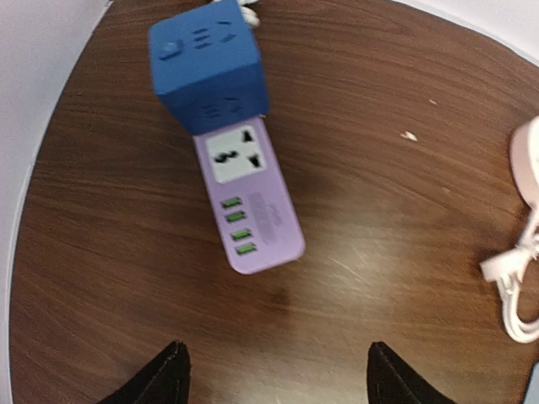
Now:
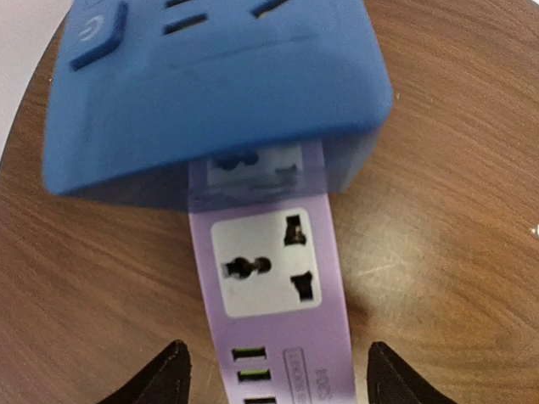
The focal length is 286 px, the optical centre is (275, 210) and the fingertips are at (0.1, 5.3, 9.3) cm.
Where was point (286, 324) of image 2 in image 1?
[249, 181]
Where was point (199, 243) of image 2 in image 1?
[200, 149]
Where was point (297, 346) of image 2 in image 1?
[257, 192]
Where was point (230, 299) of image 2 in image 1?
[218, 173]
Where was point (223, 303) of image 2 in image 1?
[215, 176]
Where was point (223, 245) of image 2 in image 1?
[212, 148]
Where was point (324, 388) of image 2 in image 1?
[276, 217]
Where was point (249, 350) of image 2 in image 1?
[232, 202]
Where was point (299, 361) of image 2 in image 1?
[259, 201]
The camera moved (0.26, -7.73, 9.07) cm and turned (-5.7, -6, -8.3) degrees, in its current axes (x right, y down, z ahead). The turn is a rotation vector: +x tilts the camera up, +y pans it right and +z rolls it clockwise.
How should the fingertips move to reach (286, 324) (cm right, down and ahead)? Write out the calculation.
In image 1: (249, 181)
Lens distortion: small
With the camera's turn undone = (249, 181) rotated by (5.7, 6, 8.3) degrees = (285, 151)
Disparity in y = 151 − 324 = -173 px
Pixels from centre = 151 − 210 = -59 px
Depth = (focal length × move down − pixels from centre × move ahead) / disparity = (286 × (-7.73) − (-59) × 9.07) / (-173) = (-2210.78 − (-535.13)) / (-173) = -1675.65 / (-173) = 9.7 cm
Right of the camera ≈ 0.4 cm
Down from the camera ≈ 4.1 cm
From the fingertips = (right, down, depth) − fingertips = (0.4, 4.1, 9.7) − (0.1, 5.3, 9.3) = (0.3, -1.2, 0.4) cm
Between the fingers? maybe
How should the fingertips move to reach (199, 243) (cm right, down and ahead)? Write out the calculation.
In image 1: (200, 149)
Lens distortion: small
With the camera's turn undone = (200, 149) rotated by (5.7, 6, 8.3) degrees = (241, 112)
Disparity in y = 112 − 243 = -131 px
Pixels from centre = 112 − 210 = -98 px
Depth = (focal length × move down − pixels from centre × move ahead) / disparity = (286 × (-7.73) − (-98) × 9.07) / (-131) = (-2210.78 − (-888.86)) / (-131) = -1321.92 / (-131) = 10.1 cm
Right of the camera = (x − centre x) × depth / focal length = (199 − 275) × 10.1 / 286 = -2.7 cm
Down from the camera = (y − centre y) × depth / focal length = (243 − 210) × 10.1 / 286 = 1.2 cm
From the fingertips = (right, down, depth) − fingertips = (-2.7, 1.2, 10.1) − (0.1, 5.3, 9.3) = (-2.8, -4.1, 0.8) cm
Between the fingers? no
